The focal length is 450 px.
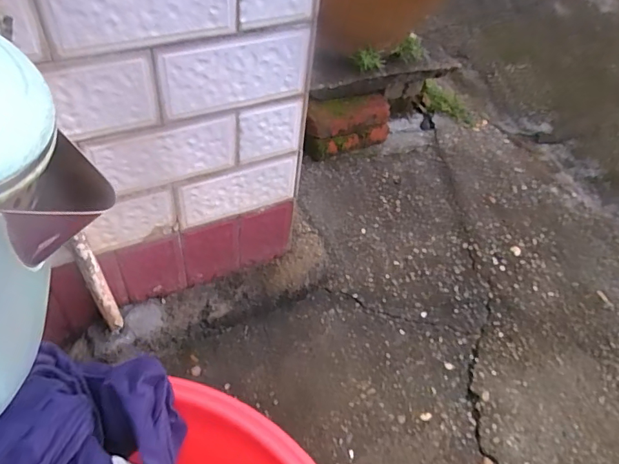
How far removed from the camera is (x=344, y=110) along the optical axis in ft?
3.753

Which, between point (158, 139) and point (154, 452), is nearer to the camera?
point (154, 452)

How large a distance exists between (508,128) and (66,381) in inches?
59.84

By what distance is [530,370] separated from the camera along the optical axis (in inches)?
31.81

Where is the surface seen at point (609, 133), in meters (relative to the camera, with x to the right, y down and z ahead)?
(0.950, -0.313, 1.497)

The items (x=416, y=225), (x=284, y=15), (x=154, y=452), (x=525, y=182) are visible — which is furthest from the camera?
(x=525, y=182)

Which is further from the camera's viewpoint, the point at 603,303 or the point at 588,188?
the point at 588,188

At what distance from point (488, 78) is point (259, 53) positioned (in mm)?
1515

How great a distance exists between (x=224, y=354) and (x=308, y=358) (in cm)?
14.7

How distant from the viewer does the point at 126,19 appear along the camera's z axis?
0.442m

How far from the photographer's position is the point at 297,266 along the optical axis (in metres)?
0.869

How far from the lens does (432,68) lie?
48.60 inches

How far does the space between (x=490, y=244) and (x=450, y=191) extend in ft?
0.568

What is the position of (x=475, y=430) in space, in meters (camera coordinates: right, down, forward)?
(0.253, 0.303, 0.725)

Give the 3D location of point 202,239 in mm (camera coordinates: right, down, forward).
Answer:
(-176, 12, 739)

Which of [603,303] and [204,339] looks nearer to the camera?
[204,339]

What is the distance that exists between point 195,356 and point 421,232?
0.543 m

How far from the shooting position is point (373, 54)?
45.58 inches

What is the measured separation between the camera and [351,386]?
0.764 metres

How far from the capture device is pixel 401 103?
4.469 feet

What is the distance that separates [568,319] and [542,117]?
91.4 centimetres

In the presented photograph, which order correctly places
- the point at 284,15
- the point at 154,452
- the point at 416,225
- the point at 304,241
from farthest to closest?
the point at 416,225, the point at 304,241, the point at 284,15, the point at 154,452

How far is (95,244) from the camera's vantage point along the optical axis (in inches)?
25.01
